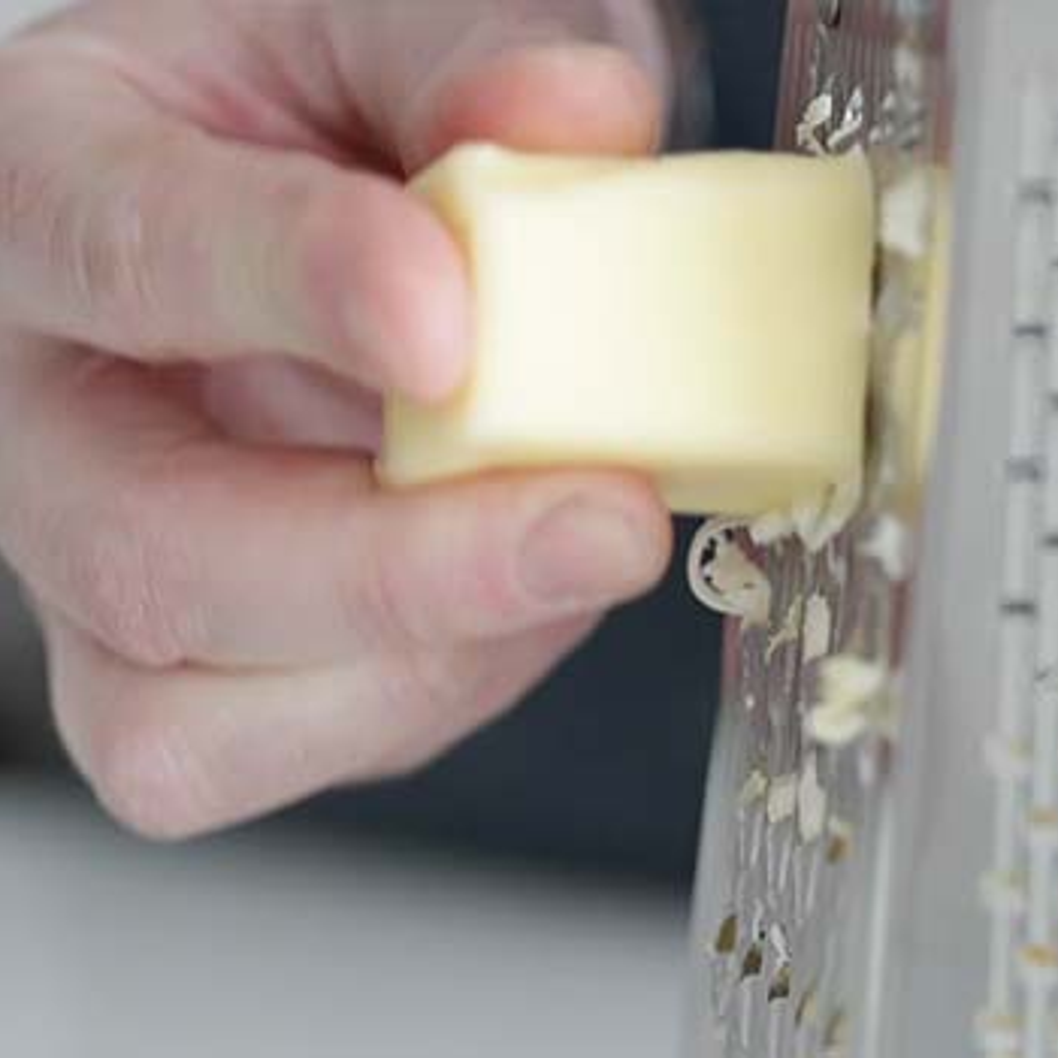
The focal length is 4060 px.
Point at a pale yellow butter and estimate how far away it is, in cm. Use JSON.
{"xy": [657, 321], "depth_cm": 41.6}
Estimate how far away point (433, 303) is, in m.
0.42
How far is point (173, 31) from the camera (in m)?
0.58
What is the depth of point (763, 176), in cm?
41.8
